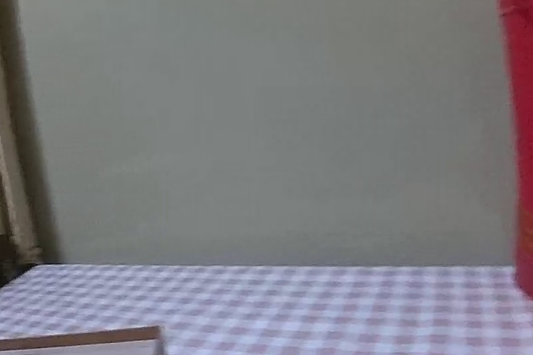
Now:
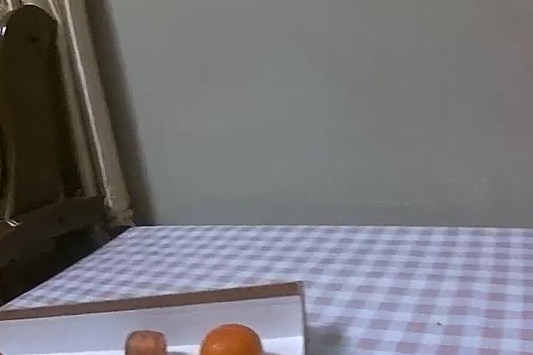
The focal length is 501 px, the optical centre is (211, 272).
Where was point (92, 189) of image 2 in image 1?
[0, 227]
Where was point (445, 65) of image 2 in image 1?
[336, 106]
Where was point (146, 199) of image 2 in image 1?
[53, 238]
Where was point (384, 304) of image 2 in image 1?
[253, 346]
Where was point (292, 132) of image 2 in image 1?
[188, 173]
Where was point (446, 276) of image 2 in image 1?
[322, 317]
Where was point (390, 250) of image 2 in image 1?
[273, 291]
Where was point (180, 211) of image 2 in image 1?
[86, 250]
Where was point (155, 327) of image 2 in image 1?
out of view
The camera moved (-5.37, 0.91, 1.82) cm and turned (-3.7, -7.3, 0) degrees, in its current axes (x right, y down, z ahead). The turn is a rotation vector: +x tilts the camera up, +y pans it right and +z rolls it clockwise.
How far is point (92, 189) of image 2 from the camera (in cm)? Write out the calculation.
Match in image 1: (0, 227)
Lens distortion: too large to triangulate
Depth ~ 79.8 cm
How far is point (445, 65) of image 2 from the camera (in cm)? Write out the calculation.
Match in image 1: (336, 106)
Lens distortion: too large to triangulate
Depth ~ 48.7 cm
